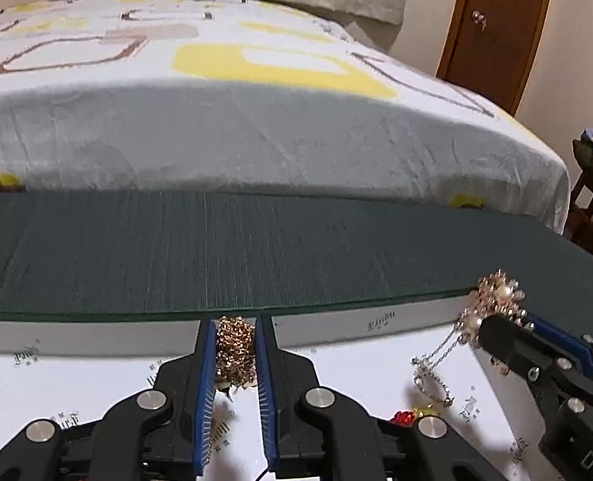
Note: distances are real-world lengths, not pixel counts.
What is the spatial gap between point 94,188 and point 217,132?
0.134 meters

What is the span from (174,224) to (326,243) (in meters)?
0.130

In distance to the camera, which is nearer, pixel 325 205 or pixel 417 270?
pixel 417 270

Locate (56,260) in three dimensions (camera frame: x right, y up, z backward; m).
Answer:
(-0.177, -0.015, -0.228)

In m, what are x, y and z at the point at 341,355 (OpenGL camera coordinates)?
(0.027, -0.066, -0.202)

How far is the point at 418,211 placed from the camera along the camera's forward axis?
389mm

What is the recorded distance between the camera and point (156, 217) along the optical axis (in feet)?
0.960

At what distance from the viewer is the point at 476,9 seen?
160.2 centimetres

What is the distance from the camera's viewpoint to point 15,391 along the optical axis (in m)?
0.132

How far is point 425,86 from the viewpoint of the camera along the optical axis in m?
0.518

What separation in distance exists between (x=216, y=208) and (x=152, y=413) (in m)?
0.265

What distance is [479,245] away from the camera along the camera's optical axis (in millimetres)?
361

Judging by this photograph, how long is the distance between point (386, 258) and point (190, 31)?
0.525 metres

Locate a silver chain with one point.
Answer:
[428,375]

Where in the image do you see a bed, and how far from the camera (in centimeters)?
(171, 90), 30.7 centimeters

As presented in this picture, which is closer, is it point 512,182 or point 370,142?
point 370,142

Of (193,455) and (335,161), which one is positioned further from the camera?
(335,161)

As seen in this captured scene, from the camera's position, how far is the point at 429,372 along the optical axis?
205 millimetres

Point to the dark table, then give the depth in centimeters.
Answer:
(112,256), 24.7 centimeters

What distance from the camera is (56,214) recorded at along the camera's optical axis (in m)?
0.267
